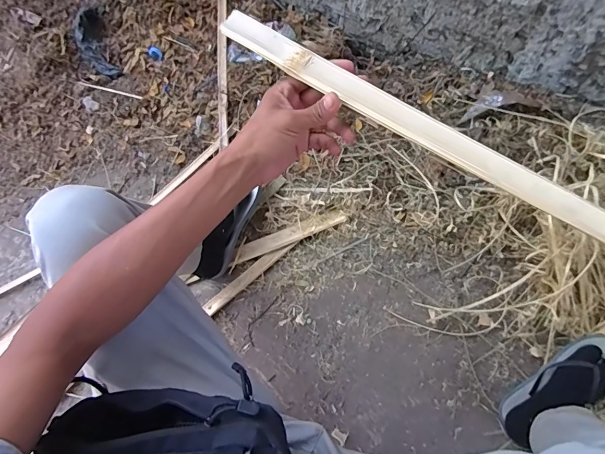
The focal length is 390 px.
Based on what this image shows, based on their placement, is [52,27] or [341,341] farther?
[52,27]

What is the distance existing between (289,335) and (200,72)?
0.707 metres

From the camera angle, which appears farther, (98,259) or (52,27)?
(52,27)

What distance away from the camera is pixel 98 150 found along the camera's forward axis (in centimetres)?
104.9

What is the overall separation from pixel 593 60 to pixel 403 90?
38.1cm

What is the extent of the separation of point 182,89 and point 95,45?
29.9cm

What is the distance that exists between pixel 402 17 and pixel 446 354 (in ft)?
2.548

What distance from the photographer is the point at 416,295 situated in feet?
2.885

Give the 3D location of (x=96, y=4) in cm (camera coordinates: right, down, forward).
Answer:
(-57.1, -61.8, 108.8)

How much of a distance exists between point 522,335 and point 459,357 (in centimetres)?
13.3

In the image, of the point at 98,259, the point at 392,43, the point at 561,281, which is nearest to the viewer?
the point at 98,259

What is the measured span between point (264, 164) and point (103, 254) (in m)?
0.180

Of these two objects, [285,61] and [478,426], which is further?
[478,426]

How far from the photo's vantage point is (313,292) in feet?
2.912

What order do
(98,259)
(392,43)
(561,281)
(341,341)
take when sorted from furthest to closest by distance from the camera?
1. (392,43)
2. (341,341)
3. (561,281)
4. (98,259)

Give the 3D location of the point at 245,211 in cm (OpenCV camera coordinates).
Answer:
(-12.8, -3.5, 88.3)

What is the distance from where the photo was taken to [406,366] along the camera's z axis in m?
0.824

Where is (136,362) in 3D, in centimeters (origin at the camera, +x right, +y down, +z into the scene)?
(-18.9, 15.4, 44.6)

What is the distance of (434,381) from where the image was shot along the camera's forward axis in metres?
0.813

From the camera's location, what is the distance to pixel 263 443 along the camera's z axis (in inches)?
13.09

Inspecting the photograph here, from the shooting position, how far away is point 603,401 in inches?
29.72

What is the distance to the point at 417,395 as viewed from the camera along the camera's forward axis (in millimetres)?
807

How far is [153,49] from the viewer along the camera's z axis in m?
1.062
